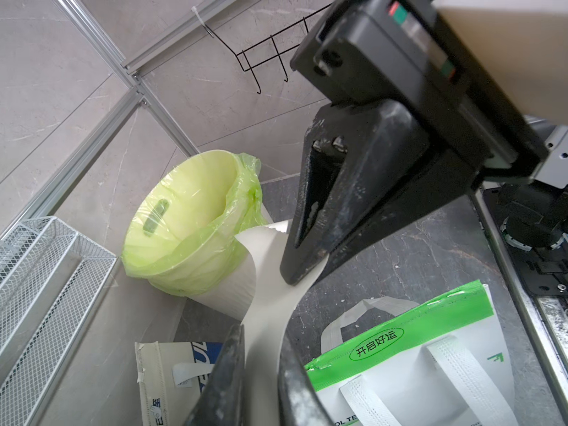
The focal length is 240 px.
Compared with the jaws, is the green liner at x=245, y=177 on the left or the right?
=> left
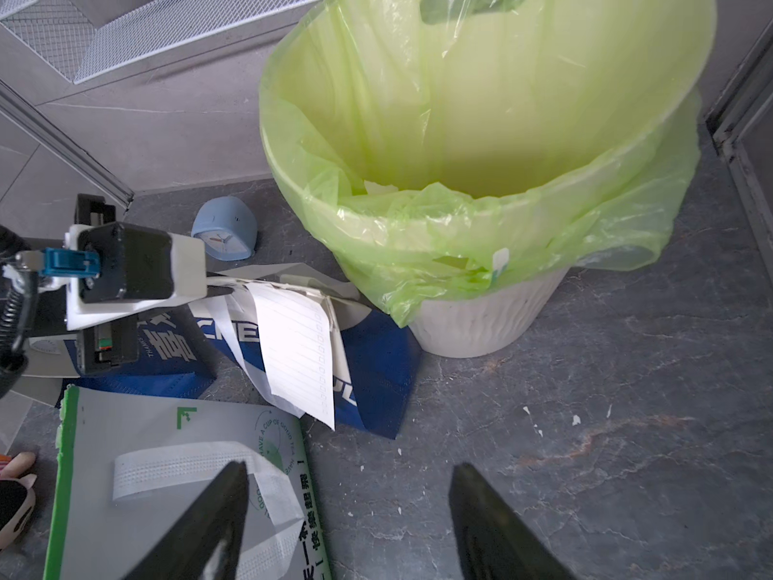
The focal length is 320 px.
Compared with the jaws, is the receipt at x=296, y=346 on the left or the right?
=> left
